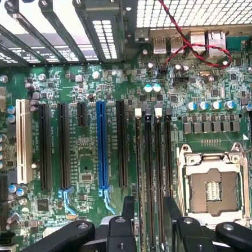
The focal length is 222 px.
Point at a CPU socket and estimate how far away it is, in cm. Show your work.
Position in the image: (214, 187)
Endpoints: (178, 187), (248, 183)
Span in the image = √((248 - 178)² + (187 - 183)²) = 70 px
Physical span ≈ 7.5 cm
Depth = focal length · physical span / span in the image = 222 · 7.5 / 70 = 23.8 cm
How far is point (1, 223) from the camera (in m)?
0.220
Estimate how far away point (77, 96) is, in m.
0.239
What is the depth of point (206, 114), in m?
0.238
